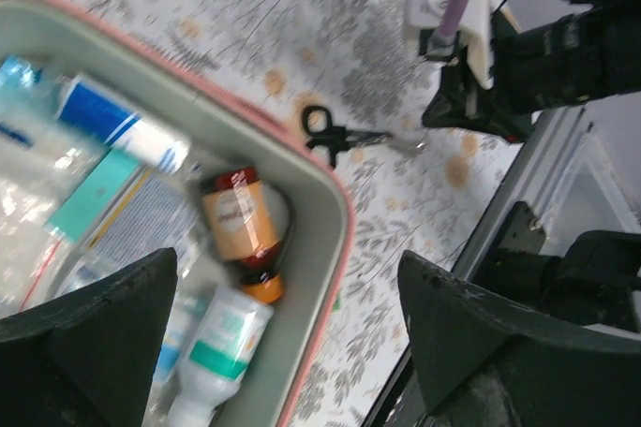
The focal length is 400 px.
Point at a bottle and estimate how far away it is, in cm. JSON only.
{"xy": [212, 368], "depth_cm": 26.7}
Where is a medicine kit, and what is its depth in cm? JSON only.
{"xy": [67, 202], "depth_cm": 24.4}
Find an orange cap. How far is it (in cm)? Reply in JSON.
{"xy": [266, 290], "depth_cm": 29.2}
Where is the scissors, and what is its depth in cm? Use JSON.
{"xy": [338, 139], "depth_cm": 38.0}
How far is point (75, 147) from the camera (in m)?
0.26
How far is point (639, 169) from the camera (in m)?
0.62
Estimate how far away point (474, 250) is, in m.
0.47
